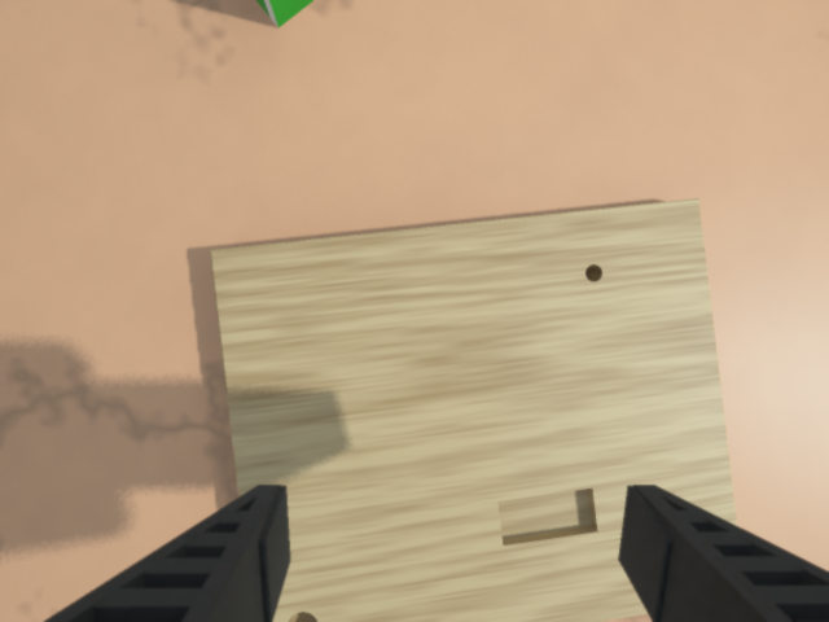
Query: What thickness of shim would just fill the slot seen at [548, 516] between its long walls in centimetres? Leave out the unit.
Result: 1.3
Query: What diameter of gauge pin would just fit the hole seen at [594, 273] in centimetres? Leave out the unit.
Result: 0.5
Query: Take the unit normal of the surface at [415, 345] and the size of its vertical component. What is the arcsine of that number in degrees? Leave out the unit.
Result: 90
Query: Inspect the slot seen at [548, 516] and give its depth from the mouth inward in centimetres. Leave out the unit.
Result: 0.4
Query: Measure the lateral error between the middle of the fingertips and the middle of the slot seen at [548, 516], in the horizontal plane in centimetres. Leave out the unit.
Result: 4.3
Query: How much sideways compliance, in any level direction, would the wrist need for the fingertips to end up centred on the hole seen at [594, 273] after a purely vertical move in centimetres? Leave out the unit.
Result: 7.3
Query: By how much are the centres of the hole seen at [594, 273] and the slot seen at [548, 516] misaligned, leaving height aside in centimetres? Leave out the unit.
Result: 7.5
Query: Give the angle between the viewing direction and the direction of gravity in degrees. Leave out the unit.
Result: 4
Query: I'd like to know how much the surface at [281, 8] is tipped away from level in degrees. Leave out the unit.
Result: 90
